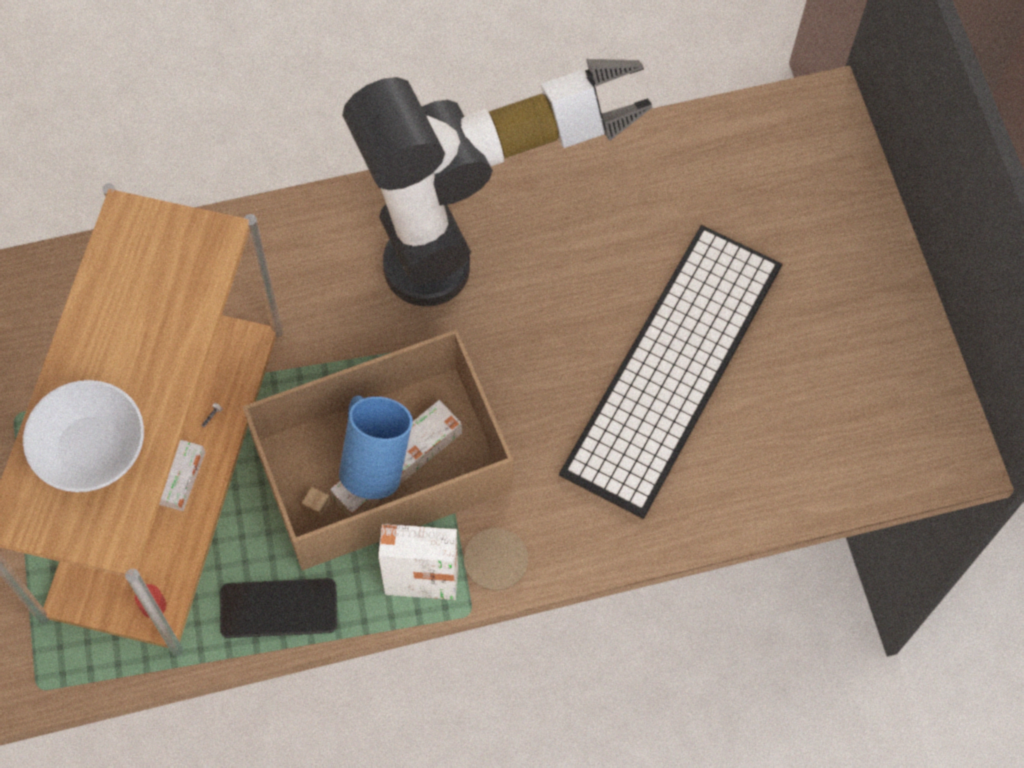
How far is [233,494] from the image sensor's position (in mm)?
2450

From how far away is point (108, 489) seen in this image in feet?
6.89

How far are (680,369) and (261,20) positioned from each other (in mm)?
1631

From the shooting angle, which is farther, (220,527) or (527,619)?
(527,619)

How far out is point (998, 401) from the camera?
96.59 inches

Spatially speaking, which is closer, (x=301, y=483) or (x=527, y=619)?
(x=301, y=483)

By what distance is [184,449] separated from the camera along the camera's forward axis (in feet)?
7.97

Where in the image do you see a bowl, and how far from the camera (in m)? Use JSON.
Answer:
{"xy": [83, 436], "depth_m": 2.120}

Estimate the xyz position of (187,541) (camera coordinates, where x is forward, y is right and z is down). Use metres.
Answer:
(2.408, -0.429, 0.208)

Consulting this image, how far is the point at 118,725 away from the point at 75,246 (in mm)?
995

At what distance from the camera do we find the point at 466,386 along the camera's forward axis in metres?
2.48

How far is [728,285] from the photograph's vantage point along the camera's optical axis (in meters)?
2.57

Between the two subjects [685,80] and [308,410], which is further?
[685,80]

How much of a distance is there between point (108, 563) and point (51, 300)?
62.0 centimetres

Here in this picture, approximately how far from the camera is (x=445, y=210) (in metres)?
2.47

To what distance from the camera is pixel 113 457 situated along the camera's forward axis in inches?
83.09

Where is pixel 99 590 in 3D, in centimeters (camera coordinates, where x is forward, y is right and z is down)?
(238.0, -53.9, 27.0)

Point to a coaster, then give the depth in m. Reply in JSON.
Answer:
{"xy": [495, 559], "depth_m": 2.416}

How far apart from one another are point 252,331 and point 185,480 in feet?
0.80
